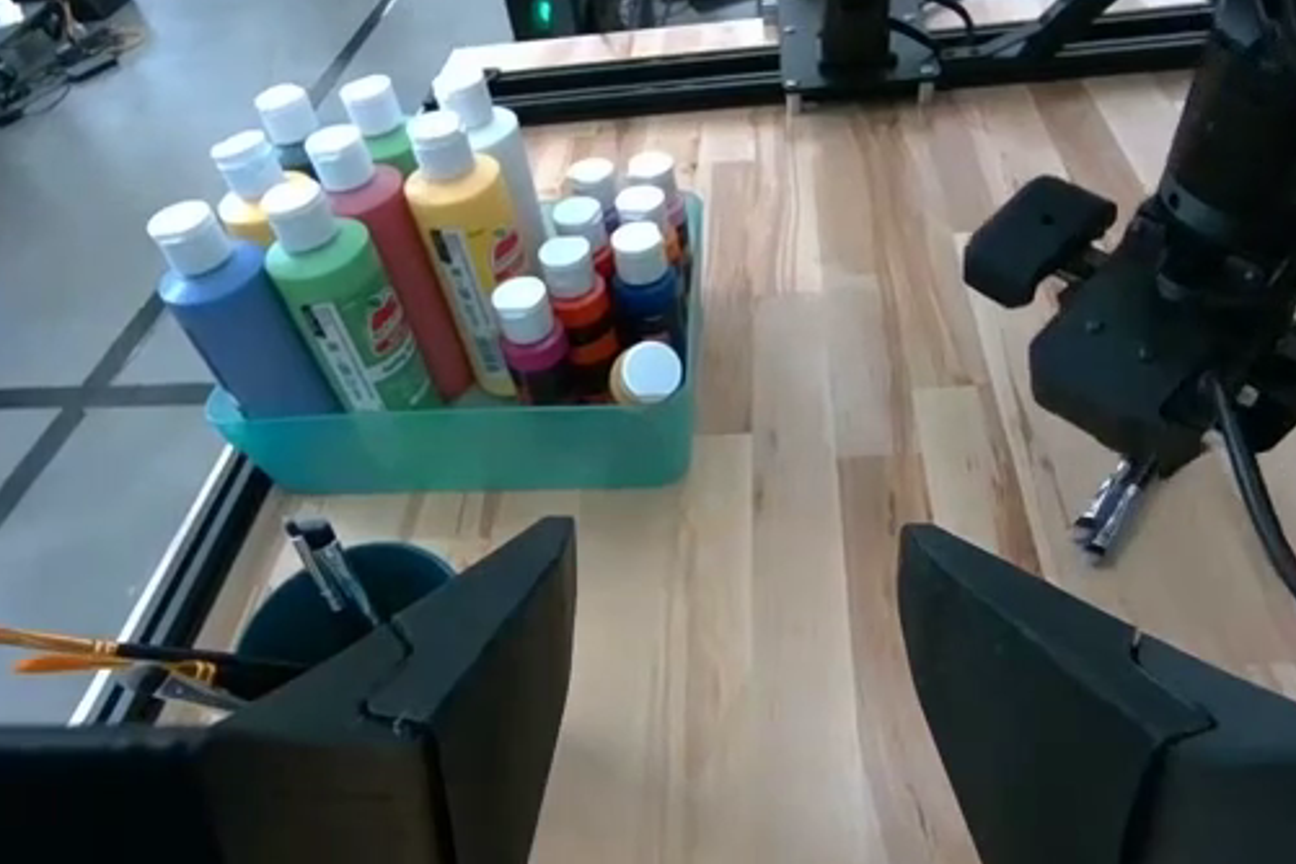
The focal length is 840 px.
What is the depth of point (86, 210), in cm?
251.4
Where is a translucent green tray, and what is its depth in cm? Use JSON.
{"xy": [487, 443], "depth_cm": 42.2}
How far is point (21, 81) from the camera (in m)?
3.14
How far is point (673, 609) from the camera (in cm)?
39.1
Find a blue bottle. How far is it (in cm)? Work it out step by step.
Pixel: (216, 291)
Edges: (177, 205), (282, 416)
Size in the image = sqrt((282 - 177)**2 + (416 - 205)**2) = 236 px
Physical size ~ 10.9 cm
Depth = focal length * physical size / size in the image = 840 * 10.9 / 236 = 38.8 cm
